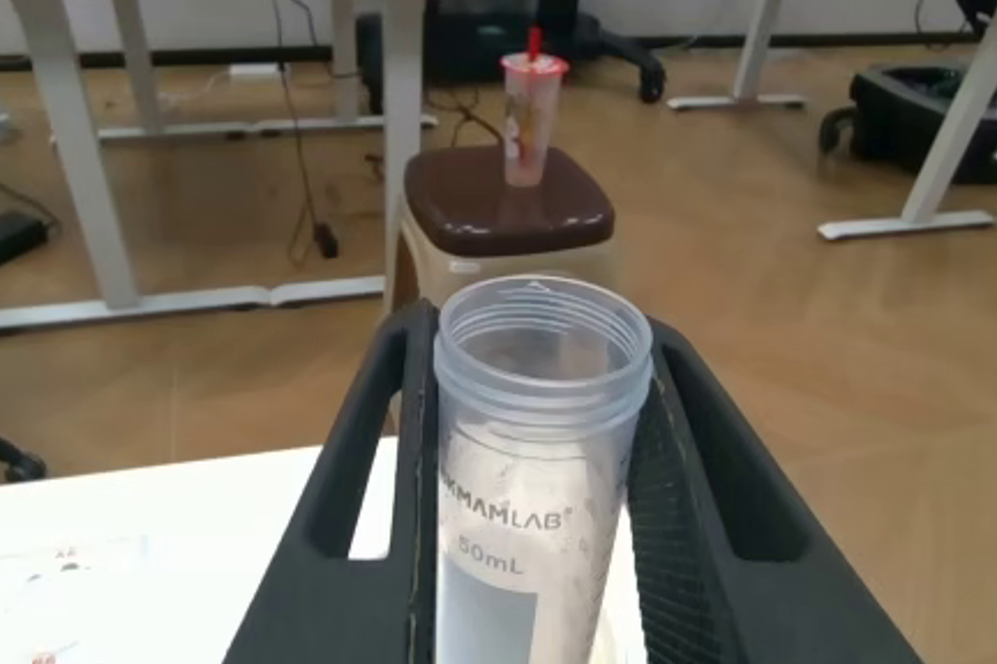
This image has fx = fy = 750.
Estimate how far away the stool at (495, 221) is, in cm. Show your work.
Real size: about 30.9 cm
Opposite edges: (402, 230), (611, 210)
Size in the image = sqrt((611 - 402)^2 + (230 - 210)^2) = 210 px
Depth = focal length * real size / size in the image = 750 * 30.9 / 210 = 110.4 cm
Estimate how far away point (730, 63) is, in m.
3.104
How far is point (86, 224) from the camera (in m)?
1.429
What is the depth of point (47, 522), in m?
0.320
